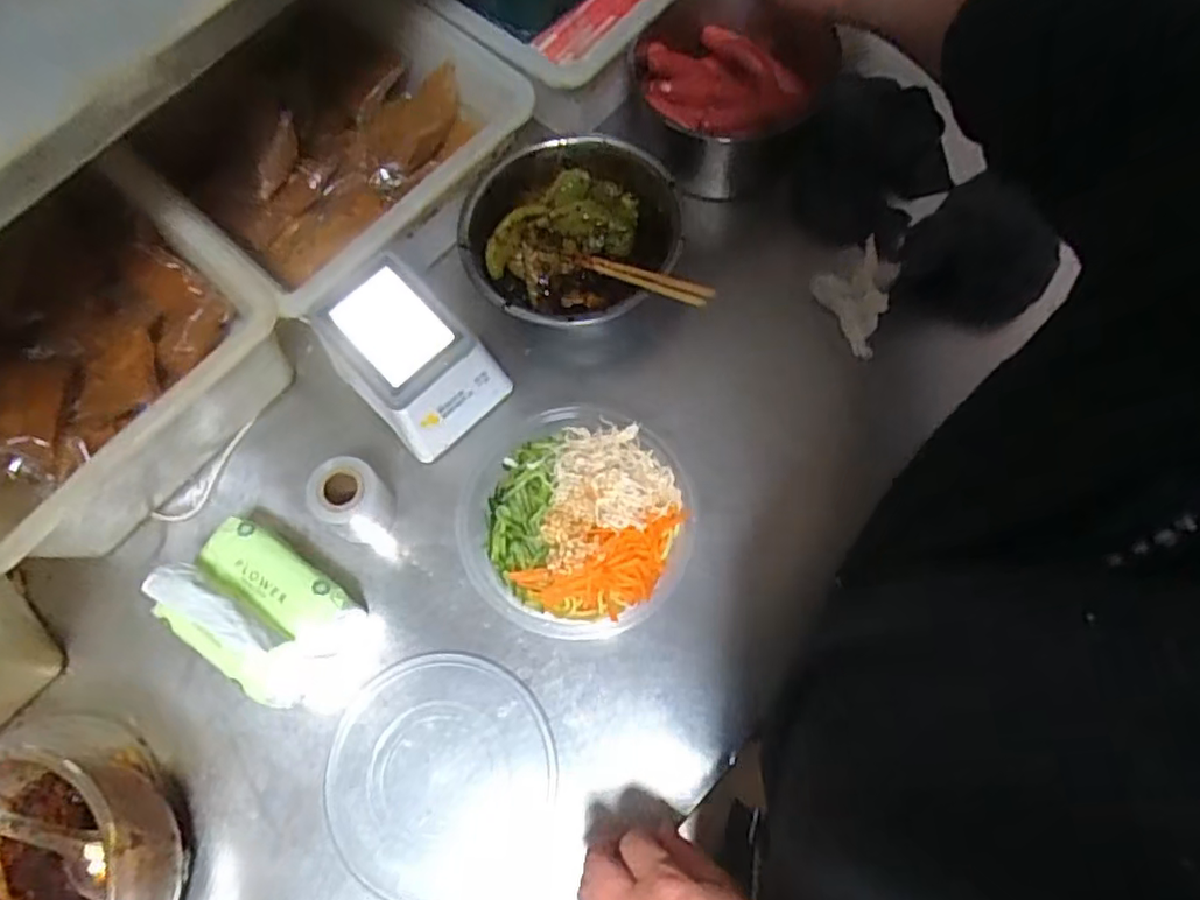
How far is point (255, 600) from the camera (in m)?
0.488
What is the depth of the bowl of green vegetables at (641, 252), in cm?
63.2
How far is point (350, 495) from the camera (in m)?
0.557
